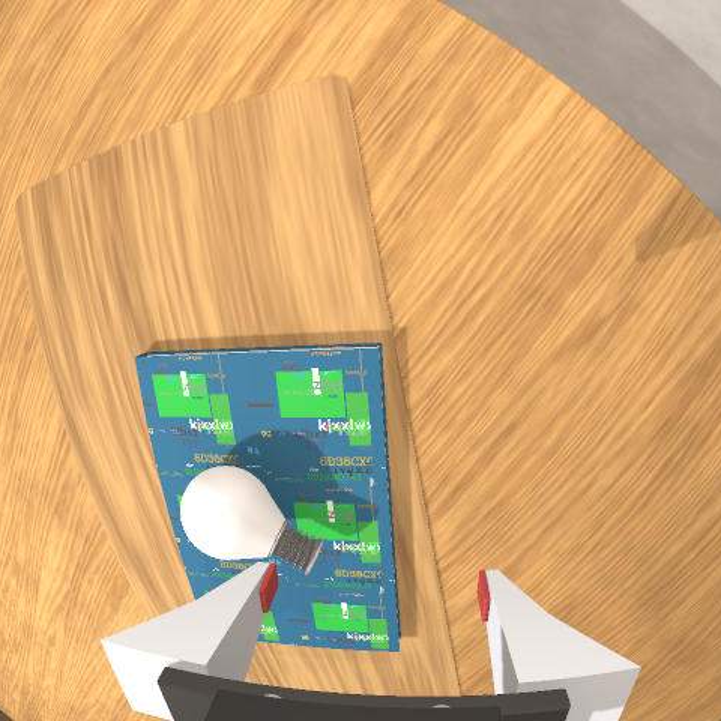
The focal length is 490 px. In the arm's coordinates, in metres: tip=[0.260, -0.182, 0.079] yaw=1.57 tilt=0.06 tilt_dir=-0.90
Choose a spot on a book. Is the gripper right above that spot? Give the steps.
Book: pixel (304, 466)
Going straight down, the gripper lands at: (407, 409)
Gap right in the image: about -0.062 m
Gap up in the image: about -0.033 m
Image right, in the arm's axes = (cos(yaw), sin(yaw)) = (cos(1.57), sin(1.57)) = (0.001, 1.000)
Image up, in the arm's axes = (-sin(yaw), cos(yaw)) = (-1.000, 0.001)
Move = gap right * image right + gap up * image up = -0.062 * (0.001, 1.000) + (-0.033) * (-1.000, 0.001) = (0.033, -0.062) m
New position = tip + move = (0.260, -0.182) + (0.033, -0.062) = (0.293, -0.244) m
Length of the move = sqrt(0.033^2 + (-0.062)^2) = 0.070 m
Lined up (within 0.02 m)? 0.070 >= 0.02, so no
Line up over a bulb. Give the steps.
Bulb: pixel (241, 520)
Going straight down, the gripper lands at: (407, 409)
Gap right in the image: about -0.087 m
Gap up in the image: about -0.045 m
Image right, in the arm's axes = (cos(yaw), sin(yaw)) = (cos(1.57), sin(1.57)) = (0.001, 1.000)
Image up, in the arm's axes = (-sin(yaw), cos(yaw)) = (-1.000, 0.001)
Move = gap right * image right + gap up * image up = -0.087 * (0.001, 1.000) + (-0.045) * (-1.000, 0.001) = (0.045, -0.087) m
New position = tip + move = (0.260, -0.182) + (0.045, -0.087) = (0.305, -0.269) m
Length of the move = sqrt(0.045^2 + (-0.087)^2) = 0.098 m
Lined up before the move (within 0.02 m)? 0.098 >= 0.02, so no
